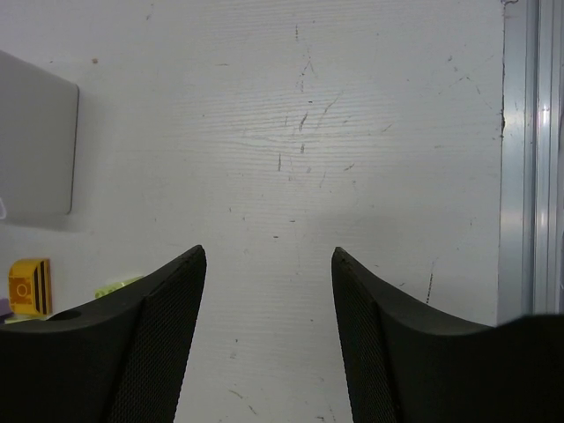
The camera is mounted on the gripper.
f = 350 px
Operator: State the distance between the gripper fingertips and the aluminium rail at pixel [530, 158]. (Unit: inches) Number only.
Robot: 9.9
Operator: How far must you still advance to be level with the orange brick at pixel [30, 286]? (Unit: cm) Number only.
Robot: 8.8
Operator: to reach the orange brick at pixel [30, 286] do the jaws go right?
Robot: no
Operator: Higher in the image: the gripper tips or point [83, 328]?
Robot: the gripper tips
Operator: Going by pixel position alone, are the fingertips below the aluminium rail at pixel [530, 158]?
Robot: yes
